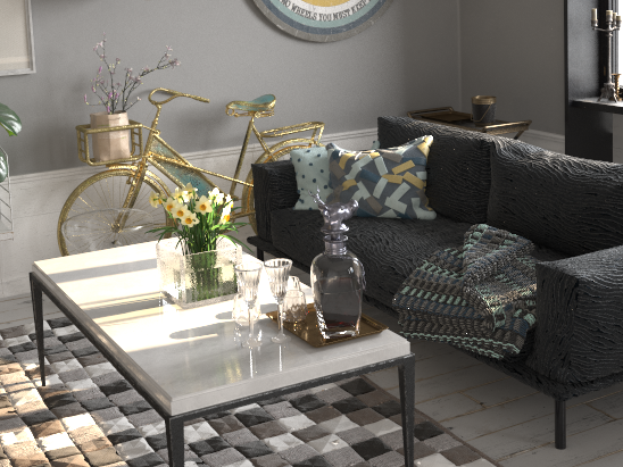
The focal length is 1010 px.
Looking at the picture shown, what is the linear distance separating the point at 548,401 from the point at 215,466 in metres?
1.21

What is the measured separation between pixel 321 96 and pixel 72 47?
4.80 ft

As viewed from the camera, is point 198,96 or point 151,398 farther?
point 198,96

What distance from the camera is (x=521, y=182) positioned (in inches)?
159

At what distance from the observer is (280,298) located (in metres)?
2.87

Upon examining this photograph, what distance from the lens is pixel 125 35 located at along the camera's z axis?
5048 mm

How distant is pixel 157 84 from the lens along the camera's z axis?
17.0 feet

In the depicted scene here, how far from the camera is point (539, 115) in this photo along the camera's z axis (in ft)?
18.2

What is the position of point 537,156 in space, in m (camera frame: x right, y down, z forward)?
(0.92, -0.32, 4.12)

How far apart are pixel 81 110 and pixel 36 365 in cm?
146

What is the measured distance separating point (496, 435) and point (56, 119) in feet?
8.93

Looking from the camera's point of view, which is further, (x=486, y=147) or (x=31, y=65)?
(x=31, y=65)

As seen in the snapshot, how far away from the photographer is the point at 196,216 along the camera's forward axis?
327 centimetres

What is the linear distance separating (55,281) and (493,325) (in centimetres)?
150

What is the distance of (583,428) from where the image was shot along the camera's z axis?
11.3 ft

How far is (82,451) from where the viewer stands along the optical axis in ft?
11.1

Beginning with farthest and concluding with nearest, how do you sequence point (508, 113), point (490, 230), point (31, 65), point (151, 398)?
1. point (508, 113)
2. point (31, 65)
3. point (490, 230)
4. point (151, 398)

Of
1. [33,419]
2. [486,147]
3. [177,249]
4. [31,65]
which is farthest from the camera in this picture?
[31,65]

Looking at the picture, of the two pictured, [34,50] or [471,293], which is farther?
[34,50]

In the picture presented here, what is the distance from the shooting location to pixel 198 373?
2.71 m

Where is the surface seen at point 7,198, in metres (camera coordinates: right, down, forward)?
(-1.49, -0.17, 4.94)

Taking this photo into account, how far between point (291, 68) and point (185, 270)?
2620 millimetres

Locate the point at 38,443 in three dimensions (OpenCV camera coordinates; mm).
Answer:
(-911, 692, 3466)
